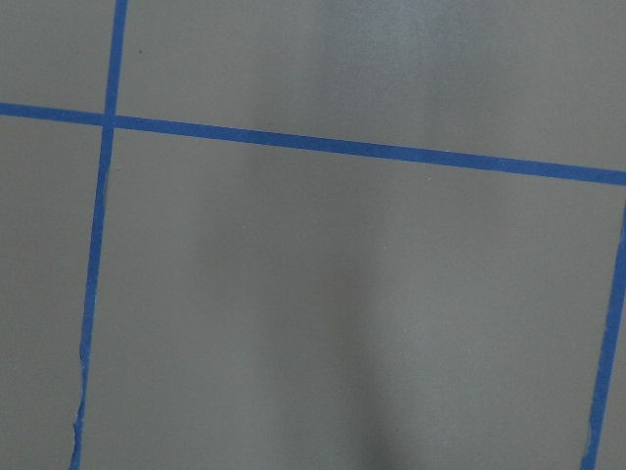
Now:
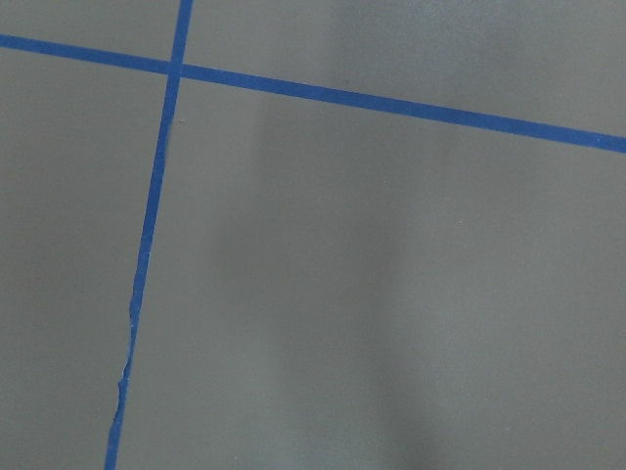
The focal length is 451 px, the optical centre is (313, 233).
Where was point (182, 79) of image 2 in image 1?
[116, 130]
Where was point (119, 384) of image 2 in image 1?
[74, 425]
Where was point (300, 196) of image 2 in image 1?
[234, 232]
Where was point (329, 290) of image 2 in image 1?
[267, 320]
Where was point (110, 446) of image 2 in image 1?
out of view
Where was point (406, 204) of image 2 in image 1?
[332, 233]
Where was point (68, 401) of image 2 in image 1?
[26, 446]
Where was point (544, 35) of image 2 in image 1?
[444, 71]
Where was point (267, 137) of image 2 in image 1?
[199, 179]
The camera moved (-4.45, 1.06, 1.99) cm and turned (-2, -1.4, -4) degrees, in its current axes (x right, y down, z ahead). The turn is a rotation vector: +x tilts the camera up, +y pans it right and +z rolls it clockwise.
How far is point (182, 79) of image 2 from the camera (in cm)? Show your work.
Match in image 1: (116, 130)
Lens distortion: small
Corrected for the turn = (116, 130) rotated by (2, 1.4, 4) degrees = (135, 101)
Disparity in x = 135 - 182 = -47 px
Pixels from centre = 135 - 313 = -178 px
Depth = (focal length · move right - pixels from centre · move ahead) / disparity = (451 · (-4.45) - (-178) · 1.99) / (-47) = (-2006.95 - (-354.22)) / (-47) = -1652.73 / (-47) = 35.2 cm
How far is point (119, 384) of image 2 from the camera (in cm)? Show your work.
Match in image 1: (74, 425)
Lens distortion: small
Corrected for the turn = (74, 425) rotated by (2, 1.4, 4) degrees = (79, 388)
Disparity in x = 79 - 119 = -40 px
Pixels from centre = 79 - 313 = -234 px
Depth = (focal length · move right - pixels from centre · move ahead) / disparity = (451 · (-4.45) - (-234) · 1.99) / (-40) = (-2006.95 - (-465.66)) / (-40) = -1541.29 / (-40) = 38.5 cm
